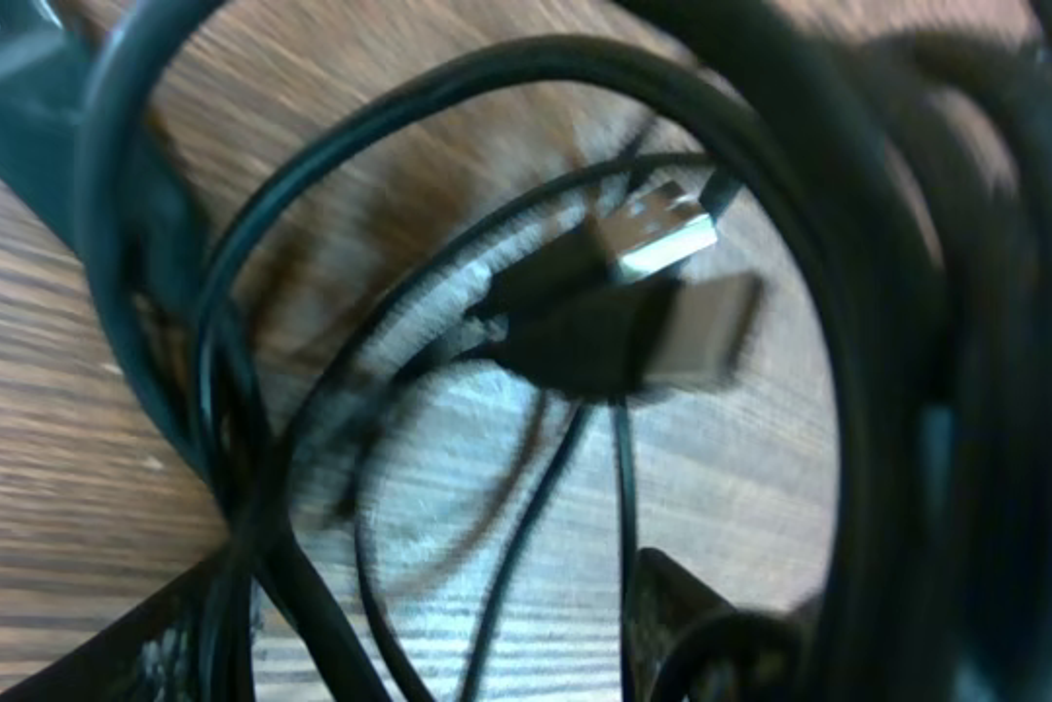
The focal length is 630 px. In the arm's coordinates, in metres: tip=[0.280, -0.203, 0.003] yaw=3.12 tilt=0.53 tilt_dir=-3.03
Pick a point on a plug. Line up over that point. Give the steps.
Plug: at (639, 254)
Spot straight below the gripper: (384, 502)
Error right in the picture ~ 0.038 m
Error up in the picture ~ 0.044 m
Picture right, in the arm's axes = (cos(yaw), sin(yaw)) = (cos(3.12), sin(3.12)) = (-1.000, 0.022)
Picture up, in the arm's axes = (-sin(yaw), cos(yaw)) = (-0.022, -1.000)
Move = error right * picture right + error up * picture up = 0.038 * (-1.000, 0.022) + 0.044 * (-0.022, -1.000) = (-0.039, -0.043) m
Goal = tip + move = (0.280, -0.203) + (-0.039, -0.043) = (0.241, -0.246) m
Distance to move = sqrt((-0.039)**2 + (-0.043)**2) = 0.058 m
Lined up before moving (within 0.02 m)? 0.058 >= 0.02, so no
